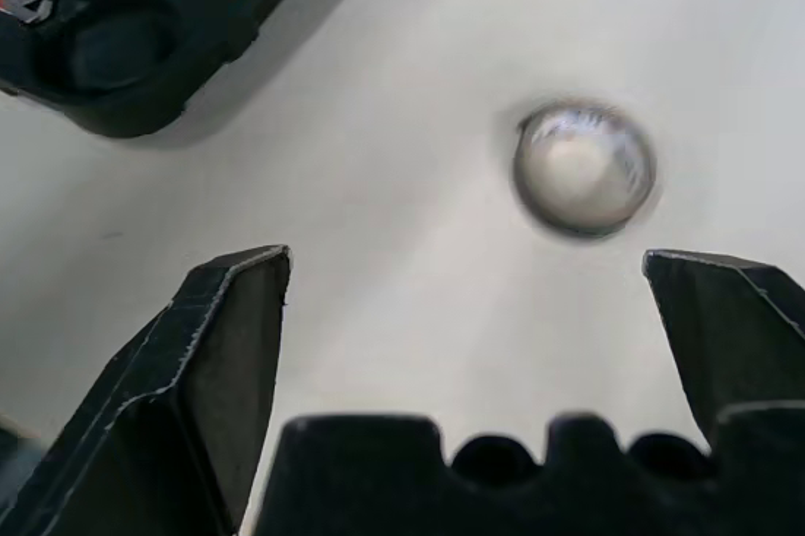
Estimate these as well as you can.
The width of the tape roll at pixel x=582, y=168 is 5 cm.
